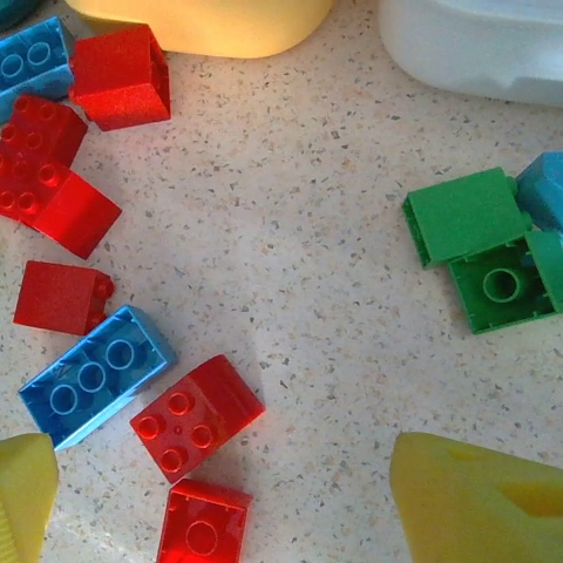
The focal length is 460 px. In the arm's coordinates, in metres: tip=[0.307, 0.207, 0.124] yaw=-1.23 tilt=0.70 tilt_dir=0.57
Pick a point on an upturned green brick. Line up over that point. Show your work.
Upturned green brick: pixel (513, 282)
Where the gripper would land: (270, 420)
Gap right in the picture ≈ 0.096 m
Gap up in the picture ≈ 0.053 m
Picture right, in the arm's axes = (cos(yaw), sin(yaw)) = (cos(-1.23), sin(-1.23)) = (0.334, -0.942)
Picture up, in the arm's axes = (-sin(yaw), cos(yaw)) = (0.942, 0.334)
Move = gap right * picture right + gap up * picture up = 0.096 * (0.334, -0.942) + 0.053 * (0.942, 0.334) = (0.082, -0.073) m
Target = tip + move = (0.307, 0.207) + (0.082, -0.073) = (0.389, 0.134) m
Distance to move = sqrt(0.082^2 + (-0.073)^2) = 0.110 m
Lined up already (within 0.02 m)? 0.110 >= 0.02, so no
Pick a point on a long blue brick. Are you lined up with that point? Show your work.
Long blue brick: pixel (95, 377)
Where the gripper would land: (270, 420)
Gap right in the picture ≈ -0.077 m
Gap up in the picture ≈ 0.019 m
Picture right, in the arm's axes = (cos(yaw), sin(yaw)) = (cos(-1.23), sin(-1.23)) = (0.334, -0.942)
Picture up, in the arm's axes = (-sin(yaw), cos(yaw)) = (0.942, 0.334)
Move = gap right * picture right + gap up * picture up = -0.077 * (0.334, -0.942) + 0.019 * (0.942, 0.334) = (-0.008, 0.079) m
Target = tip + move = (0.307, 0.207) + (-0.008, 0.079) = (0.299, 0.286) m
Distance to move = sqrt((-0.008)^2 + 0.079^2) = 0.079 m
Lined up (within 0.02 m)? 0.079 >= 0.02, so no
